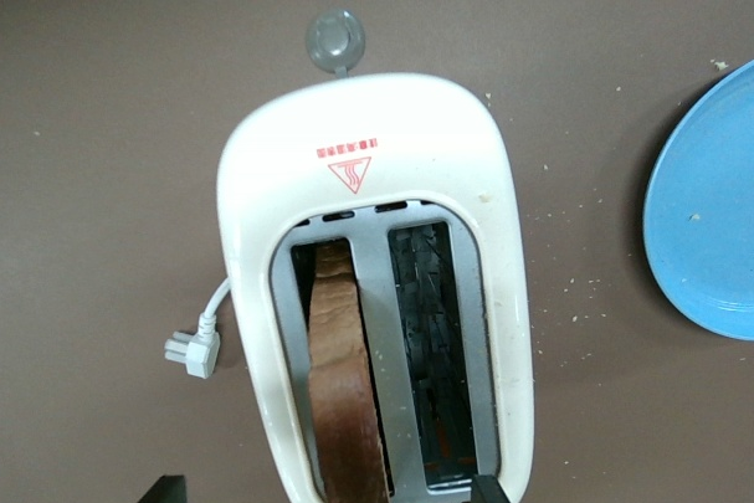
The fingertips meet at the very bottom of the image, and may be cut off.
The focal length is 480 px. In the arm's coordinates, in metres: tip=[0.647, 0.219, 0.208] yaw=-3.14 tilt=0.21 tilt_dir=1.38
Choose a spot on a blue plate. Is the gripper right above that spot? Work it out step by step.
Blue plate: at (711, 211)
Going straight down, the gripper lands at: (330, 485)
Gap right in the image ≈ 0.252 m
Gap up in the image ≈ 0.067 m
Image right, in the arm's axes = (cos(yaw), sin(yaw)) = (cos(-3.14), sin(-3.14)) = (-1.000, -0.002)
Image up, in the arm's axes = (-sin(yaw), cos(yaw)) = (0.002, -1.000)
Move = gap right × image right + gap up × image up = 0.252 × (-1.000, -0.002) + 0.067 × (0.002, -1.000) = (-0.252, -0.068) m
Target = tip + move = (0.647, 0.219) + (-0.252, -0.068) = (0.395, 0.151) m
Distance to move = √((-0.252)² + (-0.068)²) = 0.261 m
Lined up (within 0.02 m)? 0.261 ≥ 0.02, so no
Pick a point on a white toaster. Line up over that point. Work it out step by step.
White toaster: at (369, 138)
Going straight down, the gripper lands at: (330, 485)
Gap right in the image ≈ 0.013 m
Gap up in the image ≈ 0.114 m
Image right, in the arm's axes = (cos(yaw), sin(yaw)) = (cos(-3.14), sin(-3.14)) = (-1.000, -0.002)
Image up, in the arm's axes = (-sin(yaw), cos(yaw)) = (0.002, -1.000)
Move = gap right × image right + gap up × image up = 0.013 × (-1.000, -0.002) + 0.114 × (0.002, -1.000) = (-0.013, -0.114) m
Target = tip + move = (0.647, 0.219) + (-0.013, -0.114) = (0.634, 0.105) m
Distance to move = √((-0.013)² + (-0.114)²) = 0.115 m
Lined up before the move (within 0.02 m)? 0.115 ≥ 0.02, so no
